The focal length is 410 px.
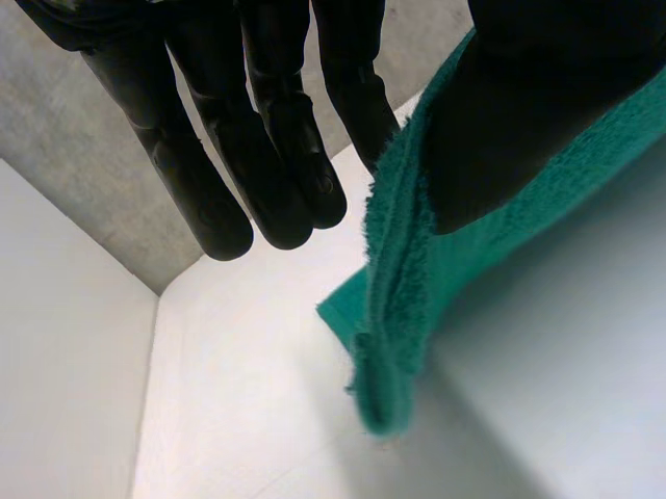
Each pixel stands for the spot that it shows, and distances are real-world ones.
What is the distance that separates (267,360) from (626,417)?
31.9 cm

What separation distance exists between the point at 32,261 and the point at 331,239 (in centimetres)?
39.9

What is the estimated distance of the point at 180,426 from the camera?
1.453 ft

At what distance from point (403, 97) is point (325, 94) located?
0.513 ft

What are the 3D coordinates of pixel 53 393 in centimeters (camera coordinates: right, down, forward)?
(-29.2, 14.7, 42.2)

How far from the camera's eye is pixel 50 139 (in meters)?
0.642

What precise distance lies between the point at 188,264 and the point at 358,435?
57.1cm

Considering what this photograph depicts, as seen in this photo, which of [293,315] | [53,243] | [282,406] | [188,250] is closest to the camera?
[282,406]

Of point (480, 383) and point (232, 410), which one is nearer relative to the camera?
point (480, 383)

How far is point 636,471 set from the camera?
0.733 feet

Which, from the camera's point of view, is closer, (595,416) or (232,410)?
(595,416)

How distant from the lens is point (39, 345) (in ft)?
1.475

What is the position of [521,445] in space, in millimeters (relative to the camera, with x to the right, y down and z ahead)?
(121, 124, 260)

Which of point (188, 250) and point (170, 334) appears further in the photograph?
point (188, 250)

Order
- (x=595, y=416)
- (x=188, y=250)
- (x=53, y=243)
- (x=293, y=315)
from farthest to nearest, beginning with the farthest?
(x=188, y=250), (x=53, y=243), (x=293, y=315), (x=595, y=416)

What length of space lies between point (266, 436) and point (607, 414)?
10.34 inches

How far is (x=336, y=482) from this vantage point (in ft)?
0.981

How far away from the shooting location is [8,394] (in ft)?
1.255

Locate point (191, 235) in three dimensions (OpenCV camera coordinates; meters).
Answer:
(-0.268, -0.033, 0.771)

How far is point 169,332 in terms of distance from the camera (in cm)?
63.0

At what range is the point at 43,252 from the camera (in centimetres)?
56.8

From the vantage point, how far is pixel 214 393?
1.481ft

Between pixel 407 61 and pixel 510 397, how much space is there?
2.167 feet
